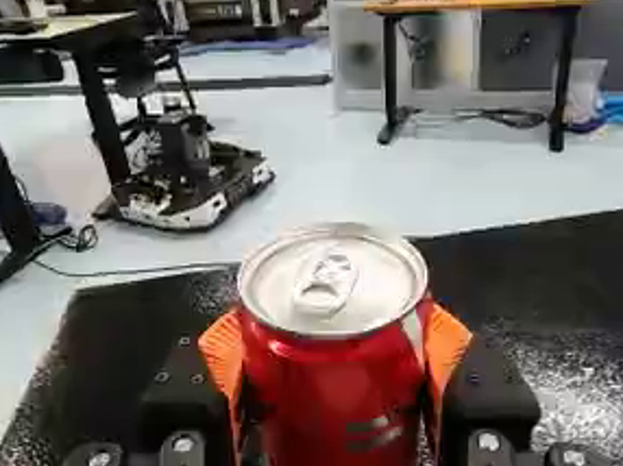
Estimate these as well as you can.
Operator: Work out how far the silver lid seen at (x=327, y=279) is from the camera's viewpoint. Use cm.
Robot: Roughly 15.2 cm
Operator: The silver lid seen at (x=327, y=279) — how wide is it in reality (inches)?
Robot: Roughly 2.2 in
